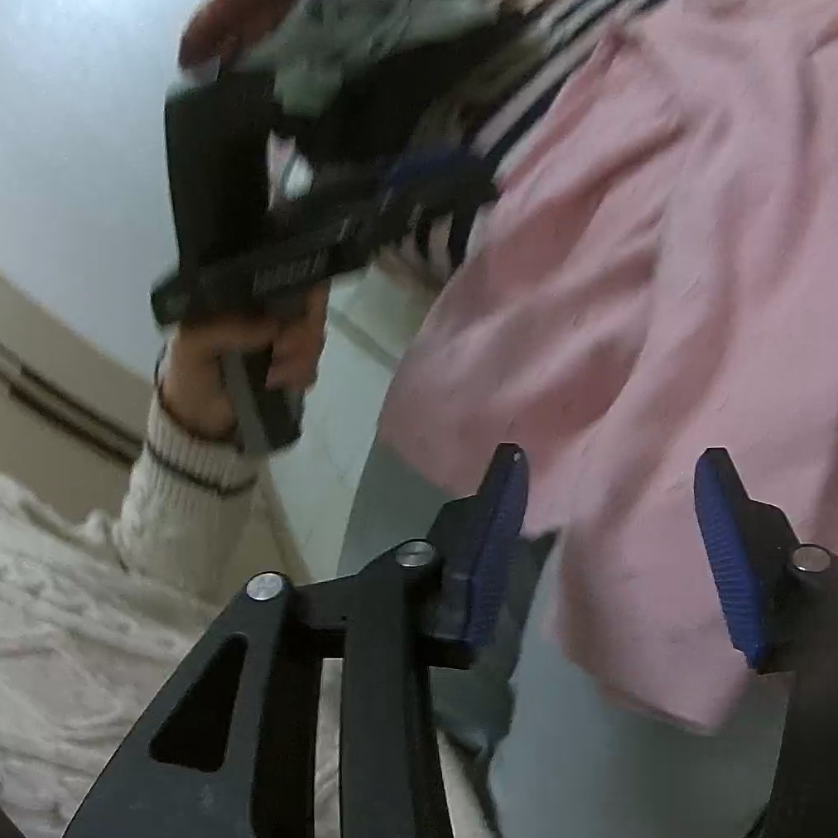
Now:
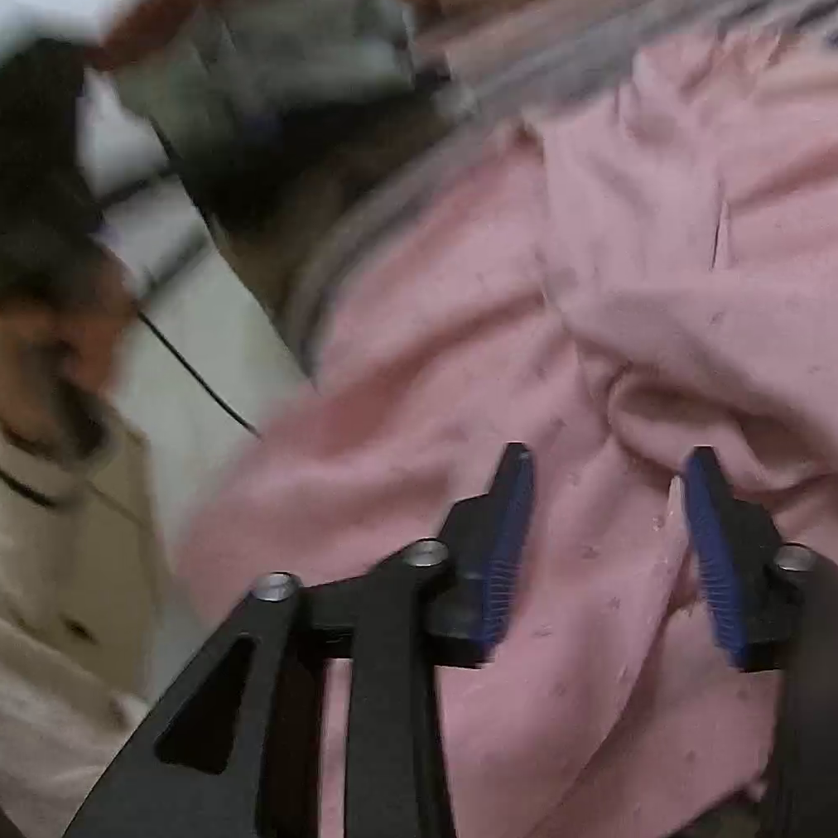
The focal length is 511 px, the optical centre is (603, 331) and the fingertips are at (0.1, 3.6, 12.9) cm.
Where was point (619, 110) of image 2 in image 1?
[690, 4]
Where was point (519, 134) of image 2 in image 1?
[615, 39]
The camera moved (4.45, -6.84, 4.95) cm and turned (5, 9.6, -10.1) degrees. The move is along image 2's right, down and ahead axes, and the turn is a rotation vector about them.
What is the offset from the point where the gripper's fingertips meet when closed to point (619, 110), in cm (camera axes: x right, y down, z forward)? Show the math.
In image 1: (690, 4)
Lens distortion: too large to triangulate
Estimated depth ≈ 31.1 cm
Right of the camera ≈ 1.1 cm
Down from the camera ≈ -14.4 cm
Offset = (right, down, depth) - fingertips = (1.1, -14.4, 31.1) - (0.1, 3.6, 12.9) = (1.0, -18.0, 18.2) cm
Would closing now pinch that exact spot? no
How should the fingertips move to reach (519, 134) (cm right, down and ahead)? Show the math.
In image 1: (615, 39)
Lens distortion: too large to triangulate
Estimated depth ≈ 32.4 cm
Right of the camera ≈ -5.7 cm
Down from the camera ≈ -13.3 cm
Offset = (right, down, depth) - fingertips = (-5.7, -13.3, 32.4) - (0.1, 3.6, 12.9) = (-5.8, -16.9, 19.5) cm
Would closing now pinch that exact spot? no
